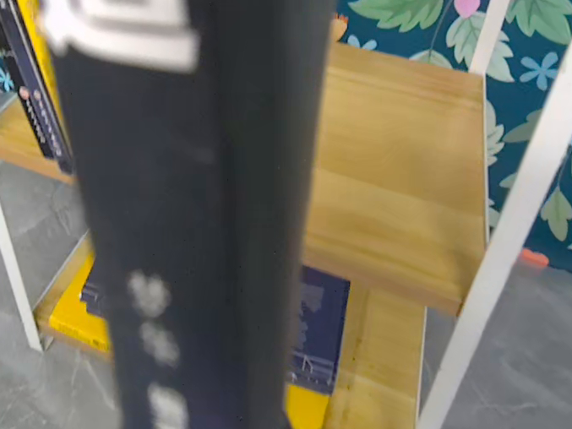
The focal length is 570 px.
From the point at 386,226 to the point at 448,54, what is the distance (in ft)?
0.854

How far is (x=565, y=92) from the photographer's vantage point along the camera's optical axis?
0.208 m

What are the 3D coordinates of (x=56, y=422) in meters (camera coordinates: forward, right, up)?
(0.437, -0.172, -0.141)

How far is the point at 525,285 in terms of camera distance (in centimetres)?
59.0

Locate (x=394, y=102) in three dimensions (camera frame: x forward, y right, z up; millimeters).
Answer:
(396, 71, 74)

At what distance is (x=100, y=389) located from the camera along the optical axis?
0.458m

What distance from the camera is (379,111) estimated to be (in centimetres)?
38.6

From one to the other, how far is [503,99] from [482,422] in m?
0.249

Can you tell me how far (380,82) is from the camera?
411 millimetres

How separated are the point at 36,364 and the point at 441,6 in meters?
0.436

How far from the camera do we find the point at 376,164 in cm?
35.3

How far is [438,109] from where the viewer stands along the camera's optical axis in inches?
15.59

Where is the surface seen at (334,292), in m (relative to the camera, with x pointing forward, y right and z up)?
(0.450, 0.032, -0.049)

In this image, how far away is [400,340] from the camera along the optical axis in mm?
484

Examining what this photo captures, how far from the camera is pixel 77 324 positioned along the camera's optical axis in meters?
0.433
